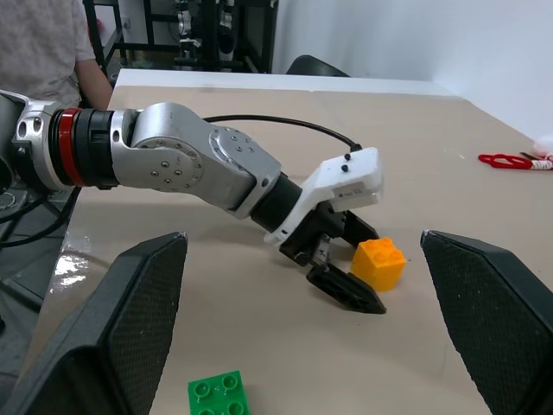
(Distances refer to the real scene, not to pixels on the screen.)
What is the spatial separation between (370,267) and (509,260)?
8.65 inches

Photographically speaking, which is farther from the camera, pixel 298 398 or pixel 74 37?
pixel 74 37

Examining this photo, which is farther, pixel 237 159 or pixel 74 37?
pixel 74 37

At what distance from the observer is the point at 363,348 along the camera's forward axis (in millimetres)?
254

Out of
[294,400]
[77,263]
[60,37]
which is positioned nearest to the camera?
[294,400]

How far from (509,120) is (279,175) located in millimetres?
588

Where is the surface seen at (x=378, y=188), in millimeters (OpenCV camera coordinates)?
(81, -14, 256)

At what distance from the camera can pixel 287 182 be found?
28.4 cm

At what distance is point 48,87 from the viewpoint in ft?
2.94

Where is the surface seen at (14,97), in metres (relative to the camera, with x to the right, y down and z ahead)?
(-0.180, -0.077, 0.236)

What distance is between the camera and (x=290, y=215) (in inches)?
10.84

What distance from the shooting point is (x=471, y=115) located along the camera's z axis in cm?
72.8

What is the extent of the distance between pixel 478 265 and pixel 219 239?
27.2 centimetres

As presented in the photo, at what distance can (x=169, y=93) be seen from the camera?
2.117ft

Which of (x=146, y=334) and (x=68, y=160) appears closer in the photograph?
(x=146, y=334)

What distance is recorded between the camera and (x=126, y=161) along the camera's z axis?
239 millimetres

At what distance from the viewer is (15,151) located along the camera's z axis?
0.23 m

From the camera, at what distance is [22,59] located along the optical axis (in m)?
0.84

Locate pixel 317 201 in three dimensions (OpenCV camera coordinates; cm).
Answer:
(3.6, -0.4, 26.8)

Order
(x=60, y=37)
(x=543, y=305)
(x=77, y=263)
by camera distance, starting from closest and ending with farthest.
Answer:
(x=543, y=305) < (x=77, y=263) < (x=60, y=37)

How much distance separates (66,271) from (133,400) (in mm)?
265

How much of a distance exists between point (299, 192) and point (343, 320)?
110 millimetres

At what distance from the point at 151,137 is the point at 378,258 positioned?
200mm
